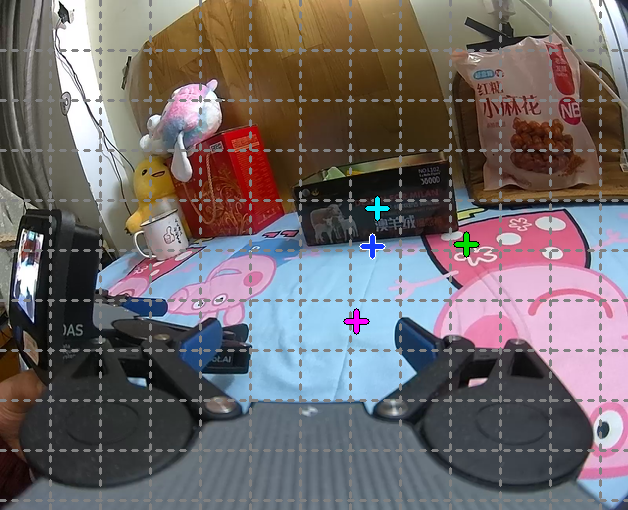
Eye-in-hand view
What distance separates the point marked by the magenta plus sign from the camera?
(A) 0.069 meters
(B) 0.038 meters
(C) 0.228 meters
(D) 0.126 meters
(C) 0.228 meters
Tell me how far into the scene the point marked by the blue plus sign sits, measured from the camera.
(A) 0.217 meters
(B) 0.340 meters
(B) 0.340 meters
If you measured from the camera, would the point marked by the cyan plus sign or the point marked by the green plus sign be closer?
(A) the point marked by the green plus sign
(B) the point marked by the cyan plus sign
(A) the point marked by the green plus sign
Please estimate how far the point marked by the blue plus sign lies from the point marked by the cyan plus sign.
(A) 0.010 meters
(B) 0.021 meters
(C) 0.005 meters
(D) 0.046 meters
(D) 0.046 meters
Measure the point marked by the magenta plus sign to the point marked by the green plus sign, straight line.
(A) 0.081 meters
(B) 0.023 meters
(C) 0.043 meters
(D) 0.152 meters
(D) 0.152 meters
